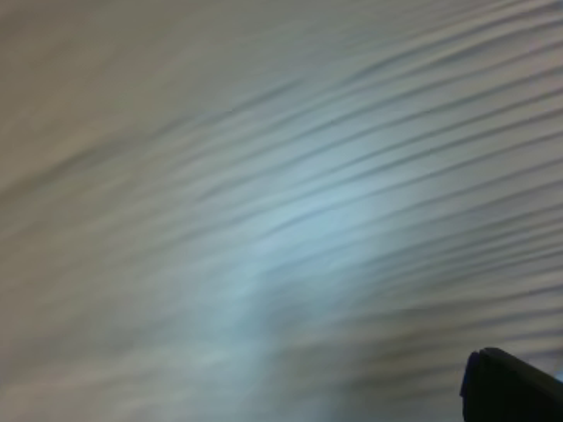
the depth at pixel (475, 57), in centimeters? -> about 24.6 cm
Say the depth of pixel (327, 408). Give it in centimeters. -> about 24.3 cm
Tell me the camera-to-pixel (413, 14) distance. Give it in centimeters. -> about 25.2 cm
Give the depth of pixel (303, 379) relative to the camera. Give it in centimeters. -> about 24.5 cm
